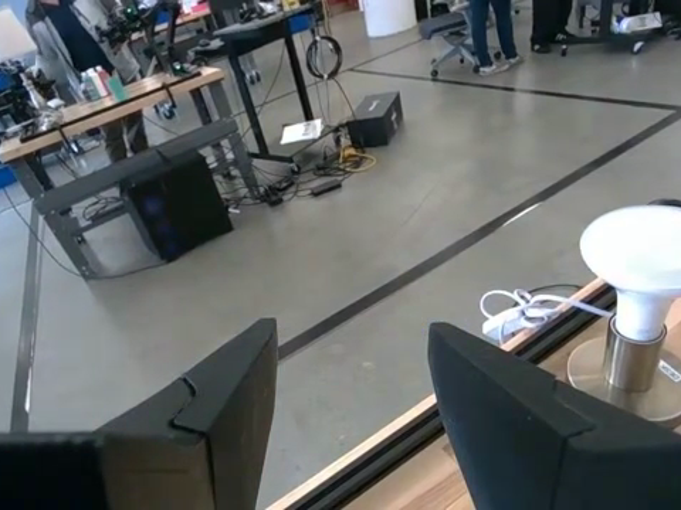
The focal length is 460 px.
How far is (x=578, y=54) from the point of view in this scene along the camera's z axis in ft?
12.654

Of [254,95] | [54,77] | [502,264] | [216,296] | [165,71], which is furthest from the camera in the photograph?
[254,95]

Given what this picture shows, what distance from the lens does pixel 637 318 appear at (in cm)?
36.9

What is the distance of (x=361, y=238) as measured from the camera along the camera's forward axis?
2353mm

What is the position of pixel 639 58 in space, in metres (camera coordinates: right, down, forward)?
(2.187, -1.442, 3.495)

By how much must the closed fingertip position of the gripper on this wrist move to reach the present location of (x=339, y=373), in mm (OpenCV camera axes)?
(-8, 407, 1546)

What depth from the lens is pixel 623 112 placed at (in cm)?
283.4

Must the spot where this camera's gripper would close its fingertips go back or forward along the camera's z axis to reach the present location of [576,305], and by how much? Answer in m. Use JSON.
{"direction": "forward", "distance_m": 0.384}

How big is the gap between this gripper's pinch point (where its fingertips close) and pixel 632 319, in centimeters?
34.9

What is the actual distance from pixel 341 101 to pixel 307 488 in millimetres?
3842

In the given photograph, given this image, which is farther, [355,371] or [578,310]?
[355,371]

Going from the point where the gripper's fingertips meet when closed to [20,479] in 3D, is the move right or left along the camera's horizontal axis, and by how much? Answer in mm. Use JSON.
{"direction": "left", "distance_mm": 29}

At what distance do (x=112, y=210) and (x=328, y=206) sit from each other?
125.7 cm

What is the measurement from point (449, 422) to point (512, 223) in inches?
87.47

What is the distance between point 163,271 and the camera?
8.258 ft

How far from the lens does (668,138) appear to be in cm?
249.1

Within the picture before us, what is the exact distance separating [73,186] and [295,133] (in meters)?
1.563

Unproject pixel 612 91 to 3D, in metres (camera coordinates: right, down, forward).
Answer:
(1.781, -1.077, 3.118)

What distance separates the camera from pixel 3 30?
6.375 feet

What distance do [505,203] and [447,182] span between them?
402mm

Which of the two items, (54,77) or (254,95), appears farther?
(254,95)

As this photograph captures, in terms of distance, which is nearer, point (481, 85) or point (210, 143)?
point (210, 143)

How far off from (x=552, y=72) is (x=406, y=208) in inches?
81.59

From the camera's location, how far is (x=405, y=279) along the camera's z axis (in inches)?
79.15

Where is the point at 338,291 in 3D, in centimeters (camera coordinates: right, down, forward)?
(-1.2, 16.1, 204.5)

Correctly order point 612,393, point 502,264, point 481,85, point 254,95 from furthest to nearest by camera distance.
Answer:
point 254,95
point 481,85
point 502,264
point 612,393

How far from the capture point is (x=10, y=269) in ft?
9.828
